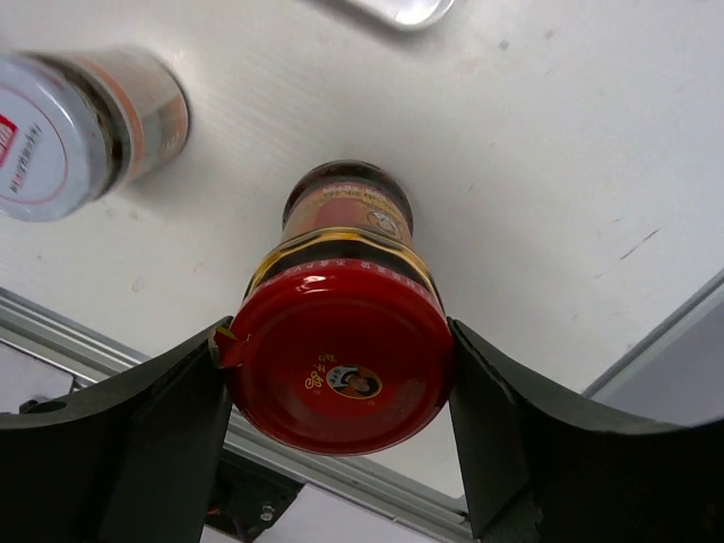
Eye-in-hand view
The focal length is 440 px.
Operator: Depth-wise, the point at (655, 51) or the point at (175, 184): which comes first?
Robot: the point at (655, 51)
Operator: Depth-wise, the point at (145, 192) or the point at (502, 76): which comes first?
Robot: the point at (502, 76)
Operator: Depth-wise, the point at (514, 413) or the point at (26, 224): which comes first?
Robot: the point at (514, 413)
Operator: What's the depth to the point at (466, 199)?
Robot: 25.9 centimetres
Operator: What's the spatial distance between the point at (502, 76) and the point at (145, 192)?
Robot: 21.7 centimetres
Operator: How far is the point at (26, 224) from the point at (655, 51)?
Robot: 38.0 centimetres
